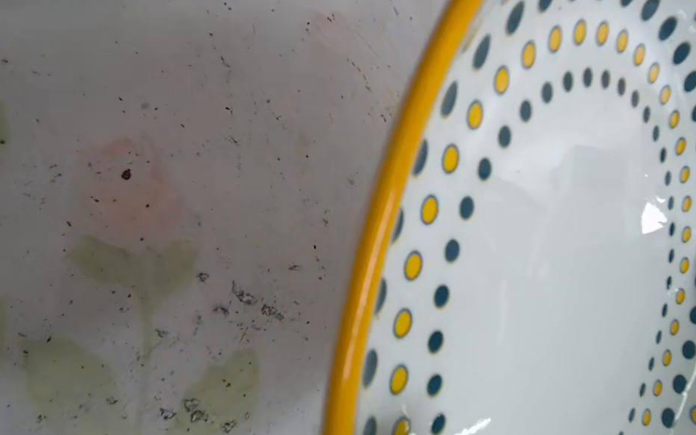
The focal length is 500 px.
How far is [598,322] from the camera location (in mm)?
153

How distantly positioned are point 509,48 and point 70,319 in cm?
18.3

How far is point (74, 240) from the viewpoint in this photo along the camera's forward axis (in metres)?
0.205

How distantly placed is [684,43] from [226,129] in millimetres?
202

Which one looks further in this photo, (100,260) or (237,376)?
(237,376)

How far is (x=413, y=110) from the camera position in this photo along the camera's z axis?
67mm

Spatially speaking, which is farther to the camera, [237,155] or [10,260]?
[237,155]

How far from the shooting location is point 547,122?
0.386 feet

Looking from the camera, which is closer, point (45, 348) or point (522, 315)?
point (522, 315)

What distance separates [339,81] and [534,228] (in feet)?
0.743

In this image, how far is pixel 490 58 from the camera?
0.323 feet

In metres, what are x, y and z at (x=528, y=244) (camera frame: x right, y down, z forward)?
(0.045, 0.006, 0.123)

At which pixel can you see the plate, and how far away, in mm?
(558, 282), 135 mm

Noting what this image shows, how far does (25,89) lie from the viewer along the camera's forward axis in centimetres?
20.7

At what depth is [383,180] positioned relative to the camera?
0.221 ft

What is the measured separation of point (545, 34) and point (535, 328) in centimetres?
6.9

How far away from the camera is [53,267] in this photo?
0.649 feet

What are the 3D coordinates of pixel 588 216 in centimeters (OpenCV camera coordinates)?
(6.8, -0.1, 14.0)
